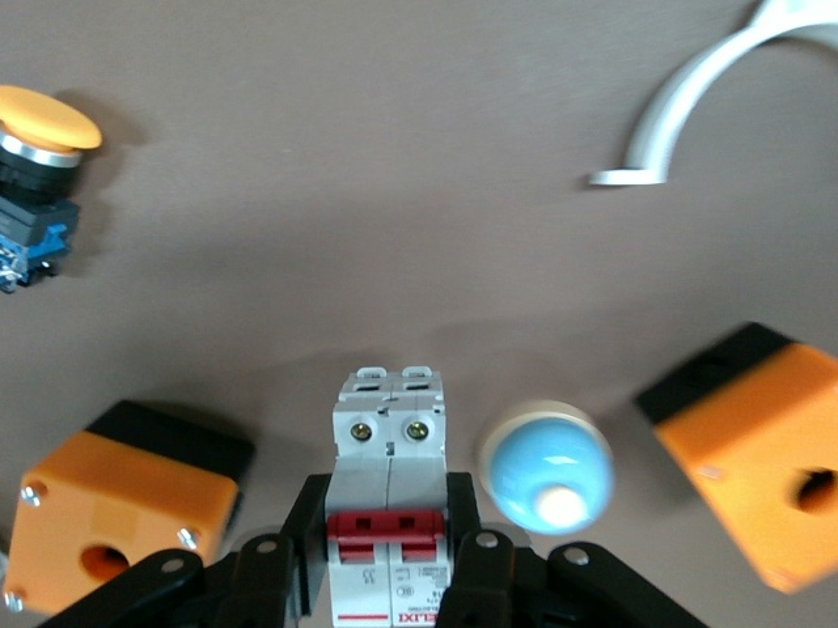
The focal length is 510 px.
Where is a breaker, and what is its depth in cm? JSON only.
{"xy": [390, 550], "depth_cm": 14.2}
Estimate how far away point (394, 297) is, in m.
0.242
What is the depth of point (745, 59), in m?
0.208
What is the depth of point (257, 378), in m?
0.256
